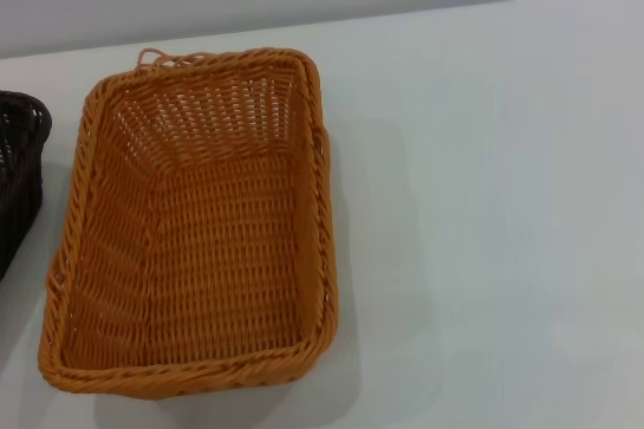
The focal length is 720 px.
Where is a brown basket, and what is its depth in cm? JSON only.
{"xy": [189, 225], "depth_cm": 57.7}
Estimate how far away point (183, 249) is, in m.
0.565
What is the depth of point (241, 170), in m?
0.602
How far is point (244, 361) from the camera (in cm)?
43.3
